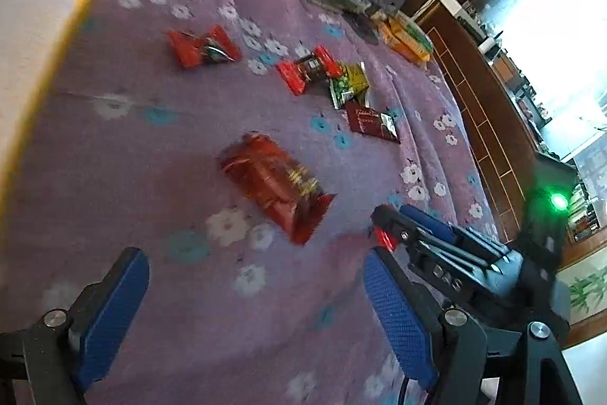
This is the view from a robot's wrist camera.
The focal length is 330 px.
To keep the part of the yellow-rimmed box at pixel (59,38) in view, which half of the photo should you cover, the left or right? right
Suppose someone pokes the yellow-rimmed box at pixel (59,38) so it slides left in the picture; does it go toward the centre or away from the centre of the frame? away from the centre
